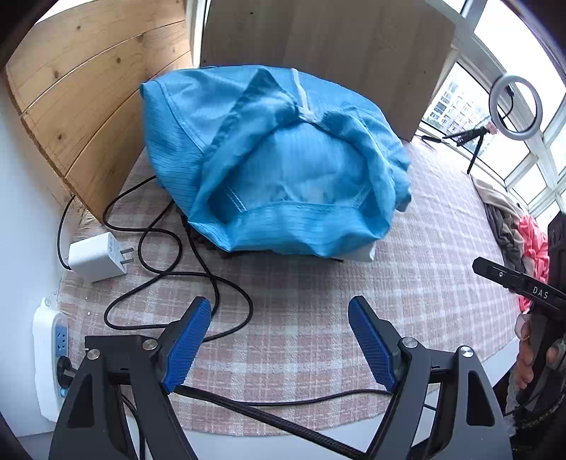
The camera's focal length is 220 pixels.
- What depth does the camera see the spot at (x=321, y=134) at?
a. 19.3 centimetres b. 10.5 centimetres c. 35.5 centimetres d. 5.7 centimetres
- a.
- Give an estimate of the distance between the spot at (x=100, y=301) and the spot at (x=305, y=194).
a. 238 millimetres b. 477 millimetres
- a.
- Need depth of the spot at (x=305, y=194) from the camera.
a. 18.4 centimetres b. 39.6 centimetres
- a.
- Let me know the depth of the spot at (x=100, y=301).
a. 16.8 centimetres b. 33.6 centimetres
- a.
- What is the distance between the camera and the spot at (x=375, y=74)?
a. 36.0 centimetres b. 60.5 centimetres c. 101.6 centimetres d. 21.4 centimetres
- a.
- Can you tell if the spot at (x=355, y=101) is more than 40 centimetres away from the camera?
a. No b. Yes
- a.
